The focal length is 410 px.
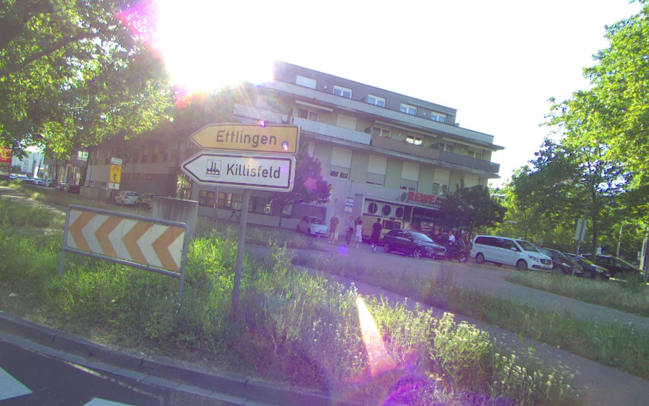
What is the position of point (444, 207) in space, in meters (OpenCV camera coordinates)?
(11.30, 0.39, 39.09)

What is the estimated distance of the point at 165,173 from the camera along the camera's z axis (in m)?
46.7

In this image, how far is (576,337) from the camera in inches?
266

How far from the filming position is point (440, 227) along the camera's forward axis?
142 feet

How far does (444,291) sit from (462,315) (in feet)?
4.26

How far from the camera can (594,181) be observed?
2690cm

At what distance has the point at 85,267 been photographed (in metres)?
5.87

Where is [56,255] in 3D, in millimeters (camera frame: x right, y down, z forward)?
(-4233, 801, 6302)

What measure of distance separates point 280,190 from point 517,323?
202 inches

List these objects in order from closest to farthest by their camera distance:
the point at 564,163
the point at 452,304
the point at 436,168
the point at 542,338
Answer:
the point at 542,338 → the point at 452,304 → the point at 564,163 → the point at 436,168

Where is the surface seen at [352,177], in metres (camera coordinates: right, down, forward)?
(2.64, -2.29, 38.93)

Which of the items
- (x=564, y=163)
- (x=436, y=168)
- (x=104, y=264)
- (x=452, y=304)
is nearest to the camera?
(x=104, y=264)

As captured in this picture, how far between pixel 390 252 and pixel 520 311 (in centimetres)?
1644

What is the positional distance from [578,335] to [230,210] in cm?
3023

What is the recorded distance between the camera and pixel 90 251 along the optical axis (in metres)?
5.37

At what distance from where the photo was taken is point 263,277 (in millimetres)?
6713

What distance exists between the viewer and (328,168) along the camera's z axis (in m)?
38.0

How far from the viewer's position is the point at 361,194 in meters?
39.3

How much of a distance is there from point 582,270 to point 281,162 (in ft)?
88.1

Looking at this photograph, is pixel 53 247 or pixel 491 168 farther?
pixel 491 168

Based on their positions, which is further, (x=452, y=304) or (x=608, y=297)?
(x=608, y=297)

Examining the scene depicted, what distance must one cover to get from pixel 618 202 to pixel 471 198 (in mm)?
12601

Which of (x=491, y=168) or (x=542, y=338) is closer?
(x=542, y=338)
